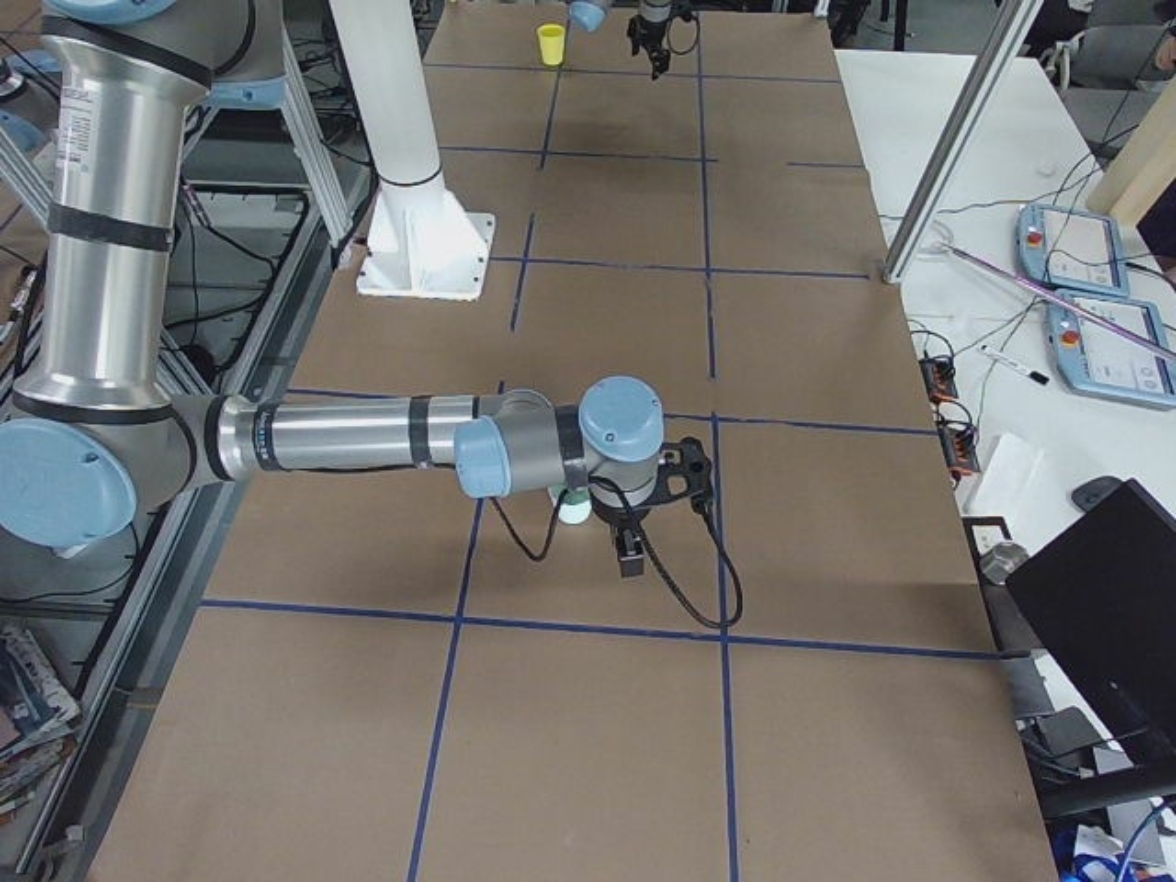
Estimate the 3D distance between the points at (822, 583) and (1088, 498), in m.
0.566
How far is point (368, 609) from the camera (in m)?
1.032
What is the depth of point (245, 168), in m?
3.116
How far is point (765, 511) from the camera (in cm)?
112.8
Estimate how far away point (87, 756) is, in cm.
163.0
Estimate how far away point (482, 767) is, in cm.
91.0
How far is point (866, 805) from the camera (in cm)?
88.2
